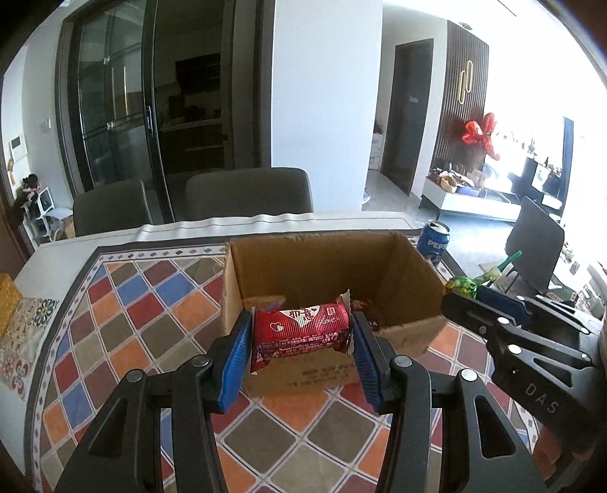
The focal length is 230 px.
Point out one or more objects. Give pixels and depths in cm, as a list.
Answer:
- lollipop [460, 284]: 13.7 cm
- red wrapped snack bar [299, 332]: 10.4 cm
- open cardboard box [413, 334]: 19.9 cm

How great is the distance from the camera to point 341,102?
3.485ft

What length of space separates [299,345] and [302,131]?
1285mm

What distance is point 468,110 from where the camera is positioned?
5.335 ft

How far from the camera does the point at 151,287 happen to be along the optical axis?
1.310ft

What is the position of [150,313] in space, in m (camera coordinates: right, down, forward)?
(-0.272, 0.100, 0.351)

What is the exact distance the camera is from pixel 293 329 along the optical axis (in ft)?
0.34

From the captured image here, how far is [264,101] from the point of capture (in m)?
1.01

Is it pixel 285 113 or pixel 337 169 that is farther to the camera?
pixel 337 169

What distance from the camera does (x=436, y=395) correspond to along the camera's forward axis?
0.06m

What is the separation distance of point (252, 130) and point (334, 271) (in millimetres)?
1291

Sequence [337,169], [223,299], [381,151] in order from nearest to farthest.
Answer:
1. [223,299]
2. [337,169]
3. [381,151]

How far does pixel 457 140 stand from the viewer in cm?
187.8

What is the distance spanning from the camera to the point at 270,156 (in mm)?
1221

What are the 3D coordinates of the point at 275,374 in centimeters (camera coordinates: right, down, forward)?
(-2.4, 11.3, 20.4)

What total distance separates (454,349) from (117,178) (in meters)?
1.95

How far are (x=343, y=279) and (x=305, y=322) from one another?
0.24m

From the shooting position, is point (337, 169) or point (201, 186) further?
point (337, 169)
